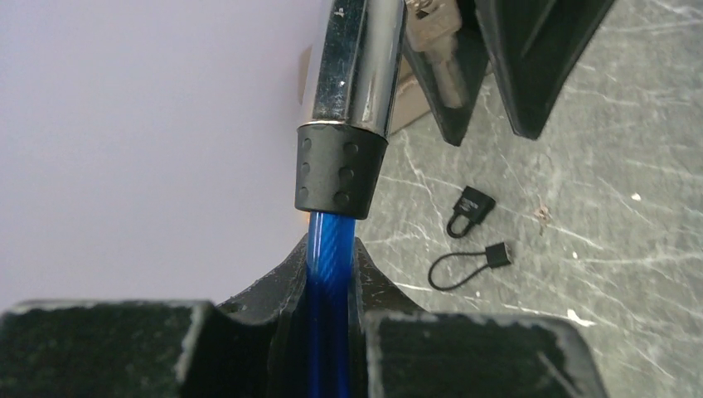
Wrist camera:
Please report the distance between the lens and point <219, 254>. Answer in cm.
Estimated at 72.5 cm.
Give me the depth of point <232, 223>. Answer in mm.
It's roughly 745 mm from the lens.
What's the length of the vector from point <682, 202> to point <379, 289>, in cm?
roughly 52.4 cm
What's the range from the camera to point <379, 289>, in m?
Its depth is about 0.088 m.
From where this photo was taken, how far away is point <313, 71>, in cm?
Roughly 9.3 cm.
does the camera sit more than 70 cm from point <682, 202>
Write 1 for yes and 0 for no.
0
